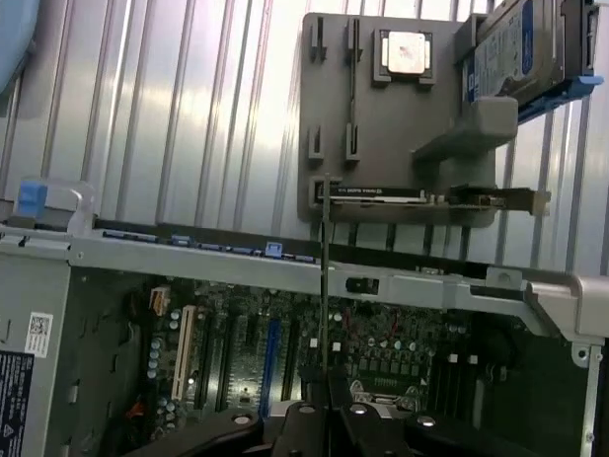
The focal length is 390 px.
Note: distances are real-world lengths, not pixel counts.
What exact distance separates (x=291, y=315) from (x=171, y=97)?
0.827 ft

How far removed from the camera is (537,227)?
417 millimetres

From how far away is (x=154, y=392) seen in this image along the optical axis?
0.362 metres

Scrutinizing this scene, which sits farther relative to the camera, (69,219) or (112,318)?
(112,318)

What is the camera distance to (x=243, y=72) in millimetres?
403

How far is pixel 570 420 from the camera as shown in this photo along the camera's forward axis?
24.9 cm

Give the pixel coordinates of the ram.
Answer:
(326,288)

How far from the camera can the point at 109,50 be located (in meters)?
0.395

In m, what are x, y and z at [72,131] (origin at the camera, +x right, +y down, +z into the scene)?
(-0.234, -0.097, 0.389)

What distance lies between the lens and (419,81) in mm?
399

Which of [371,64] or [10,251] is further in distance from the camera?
[371,64]

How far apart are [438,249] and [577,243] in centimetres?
15.8

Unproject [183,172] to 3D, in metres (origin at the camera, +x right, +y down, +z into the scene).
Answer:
(-0.123, -0.057, 0.394)

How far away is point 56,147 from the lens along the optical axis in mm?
387

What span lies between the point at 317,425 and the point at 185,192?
13.05 inches

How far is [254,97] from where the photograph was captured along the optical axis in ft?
1.321

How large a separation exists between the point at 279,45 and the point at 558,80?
0.261 meters

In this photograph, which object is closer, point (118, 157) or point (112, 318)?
point (112, 318)
